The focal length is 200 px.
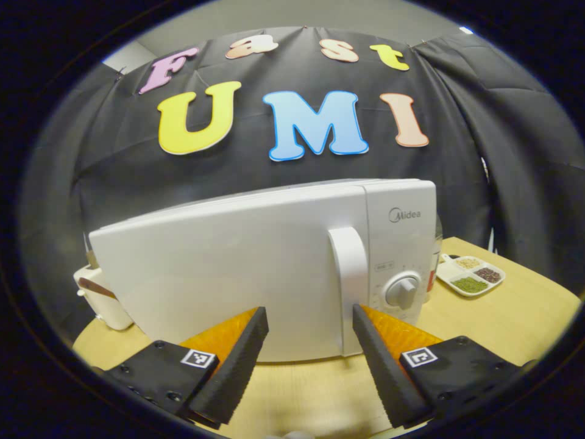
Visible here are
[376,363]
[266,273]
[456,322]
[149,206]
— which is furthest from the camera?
[149,206]

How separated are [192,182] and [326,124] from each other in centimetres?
51.7

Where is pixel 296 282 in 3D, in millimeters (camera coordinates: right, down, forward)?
(3, 63, 163)

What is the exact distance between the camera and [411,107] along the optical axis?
0.61m

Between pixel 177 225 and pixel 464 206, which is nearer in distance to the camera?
pixel 177 225

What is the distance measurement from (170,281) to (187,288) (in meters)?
0.02

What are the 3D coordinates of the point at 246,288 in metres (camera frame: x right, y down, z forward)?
(-0.043, 0.071, 0.165)

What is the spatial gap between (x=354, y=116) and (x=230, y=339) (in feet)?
2.58

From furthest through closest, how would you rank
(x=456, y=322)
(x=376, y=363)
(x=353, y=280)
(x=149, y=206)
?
(x=149, y=206), (x=456, y=322), (x=353, y=280), (x=376, y=363)

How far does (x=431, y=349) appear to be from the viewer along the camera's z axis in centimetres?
5.7

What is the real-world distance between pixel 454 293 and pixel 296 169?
0.61 metres

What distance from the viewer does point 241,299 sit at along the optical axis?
167 mm

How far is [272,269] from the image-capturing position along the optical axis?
0.527 feet

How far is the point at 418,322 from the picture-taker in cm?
25.4

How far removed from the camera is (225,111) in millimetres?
579

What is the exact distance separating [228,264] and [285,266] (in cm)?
5.0

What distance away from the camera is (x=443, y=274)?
355mm

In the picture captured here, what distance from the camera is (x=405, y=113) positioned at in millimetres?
613

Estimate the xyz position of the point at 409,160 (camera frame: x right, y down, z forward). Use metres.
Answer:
(0.453, -0.266, 0.631)

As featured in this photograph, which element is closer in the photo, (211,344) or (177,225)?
(211,344)

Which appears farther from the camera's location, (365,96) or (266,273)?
(365,96)

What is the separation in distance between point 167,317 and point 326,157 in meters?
0.65

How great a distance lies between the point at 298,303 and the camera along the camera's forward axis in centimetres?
16.8
